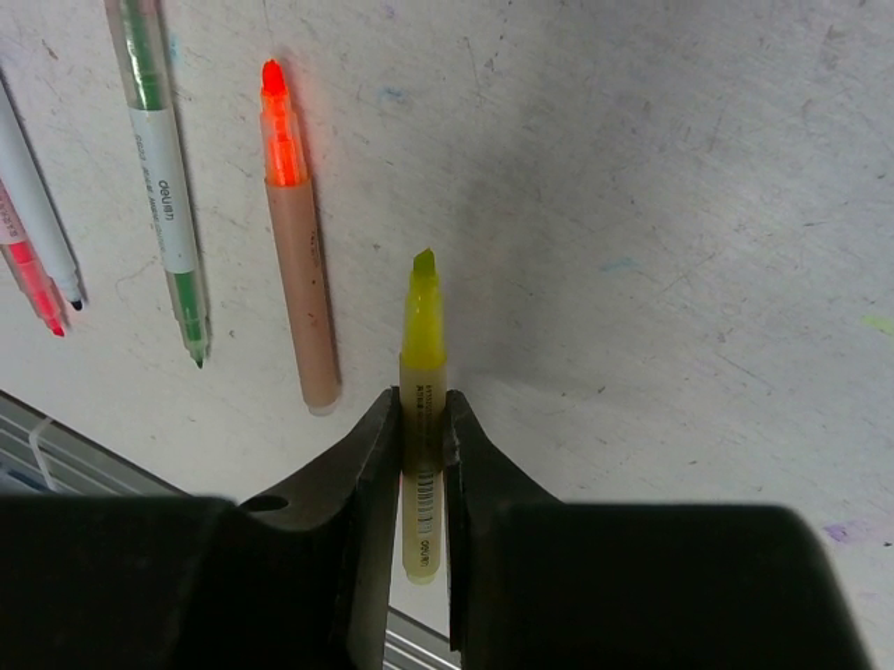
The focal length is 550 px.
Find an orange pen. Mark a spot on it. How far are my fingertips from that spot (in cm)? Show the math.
Where the fingertips would meet: at (424, 404), depth ≈ 14.9 cm
Orange pen: at (289, 189), depth ≈ 13.0 cm
Forward = object depth − fingertip depth = 13.0 − 14.9 = -1.9 cm
Right of the fingertips ≈ -3.1 cm
Down from the fingertips ≈ -5.3 cm
Total distance = √(forward² + right² + down²) = √((-1.9)² + (-3.1)² + (-5.3)²) = 6.4 cm
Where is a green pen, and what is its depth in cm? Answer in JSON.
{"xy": [134, 24], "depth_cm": 12.0}
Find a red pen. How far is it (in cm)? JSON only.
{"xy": [35, 285], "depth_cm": 19.4}
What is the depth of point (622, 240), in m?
0.12
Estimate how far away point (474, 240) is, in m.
0.13
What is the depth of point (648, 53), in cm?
9.7
